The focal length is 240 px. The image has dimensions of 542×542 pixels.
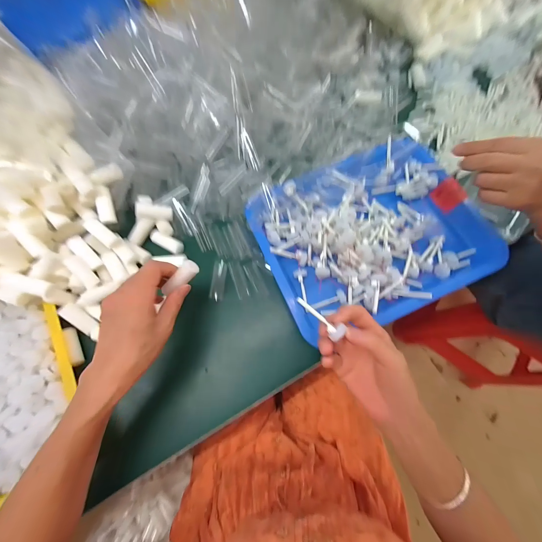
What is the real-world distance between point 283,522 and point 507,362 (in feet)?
3.741

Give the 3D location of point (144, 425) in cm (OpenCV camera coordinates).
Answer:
(-17.9, 21.8, 34.0)

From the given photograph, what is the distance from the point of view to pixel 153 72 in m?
0.354

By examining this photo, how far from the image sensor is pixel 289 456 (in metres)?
0.422

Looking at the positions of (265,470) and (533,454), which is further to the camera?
(533,454)

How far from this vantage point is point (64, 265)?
33.8 centimetres

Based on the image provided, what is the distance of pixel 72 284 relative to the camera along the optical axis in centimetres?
34.9

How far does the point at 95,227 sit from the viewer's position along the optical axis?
1.138ft

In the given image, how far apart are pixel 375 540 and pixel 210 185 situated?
0.458m

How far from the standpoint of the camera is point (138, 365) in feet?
0.781

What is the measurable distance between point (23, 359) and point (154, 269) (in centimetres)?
23.3

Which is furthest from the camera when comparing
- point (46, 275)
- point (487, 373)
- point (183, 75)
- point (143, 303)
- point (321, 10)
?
point (487, 373)

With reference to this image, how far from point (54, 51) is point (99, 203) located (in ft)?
1.355

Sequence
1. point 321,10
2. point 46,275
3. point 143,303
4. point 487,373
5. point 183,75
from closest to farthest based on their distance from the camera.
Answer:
point 143,303 < point 46,275 < point 183,75 < point 321,10 < point 487,373

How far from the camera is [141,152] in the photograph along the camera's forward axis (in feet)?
1.229

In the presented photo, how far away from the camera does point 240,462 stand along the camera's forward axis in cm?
40.9

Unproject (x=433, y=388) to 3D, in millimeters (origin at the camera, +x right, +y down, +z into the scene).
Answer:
(677, 489, 1002)

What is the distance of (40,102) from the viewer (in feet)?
1.059

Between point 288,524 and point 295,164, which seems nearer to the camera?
point 288,524

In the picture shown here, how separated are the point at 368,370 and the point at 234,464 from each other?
12.02 inches

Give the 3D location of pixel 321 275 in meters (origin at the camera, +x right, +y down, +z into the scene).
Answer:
(0.073, 0.006, 0.347)

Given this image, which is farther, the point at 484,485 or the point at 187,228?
the point at 484,485

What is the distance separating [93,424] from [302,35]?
25.70 inches
